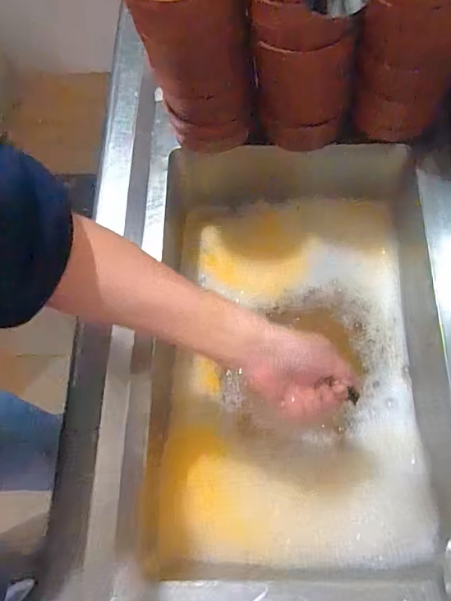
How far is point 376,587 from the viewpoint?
1.468 ft

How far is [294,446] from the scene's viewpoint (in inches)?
24.83

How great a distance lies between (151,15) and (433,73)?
0.302m

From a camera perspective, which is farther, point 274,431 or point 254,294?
point 254,294

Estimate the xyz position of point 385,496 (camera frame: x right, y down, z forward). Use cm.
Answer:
(20.1, 24.2, 57.4)

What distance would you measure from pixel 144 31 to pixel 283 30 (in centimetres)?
14.1

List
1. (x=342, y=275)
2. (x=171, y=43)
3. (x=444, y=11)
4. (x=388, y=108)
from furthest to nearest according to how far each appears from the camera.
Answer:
(x=342, y=275)
(x=388, y=108)
(x=171, y=43)
(x=444, y=11)

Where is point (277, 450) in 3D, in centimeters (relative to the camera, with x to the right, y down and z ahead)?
(7.2, 20.1, 62.9)

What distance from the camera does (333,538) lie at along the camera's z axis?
552 mm

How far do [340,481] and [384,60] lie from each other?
0.504 metres

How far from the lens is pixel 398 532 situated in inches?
21.38

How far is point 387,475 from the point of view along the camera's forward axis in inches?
23.28

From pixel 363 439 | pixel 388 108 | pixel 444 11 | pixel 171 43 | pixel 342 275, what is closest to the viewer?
pixel 444 11

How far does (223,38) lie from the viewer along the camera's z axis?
446 mm

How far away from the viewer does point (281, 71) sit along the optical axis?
47.6 centimetres

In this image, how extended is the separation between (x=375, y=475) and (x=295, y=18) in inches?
21.20

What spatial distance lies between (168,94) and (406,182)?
374 mm

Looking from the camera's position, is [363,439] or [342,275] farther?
[342,275]

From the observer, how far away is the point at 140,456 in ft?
2.099

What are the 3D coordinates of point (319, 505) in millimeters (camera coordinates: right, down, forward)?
(120, 254, 582)

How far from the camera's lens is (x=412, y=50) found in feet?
1.454

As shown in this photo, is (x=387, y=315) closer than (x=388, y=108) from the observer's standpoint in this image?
No

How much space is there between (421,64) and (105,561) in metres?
0.675
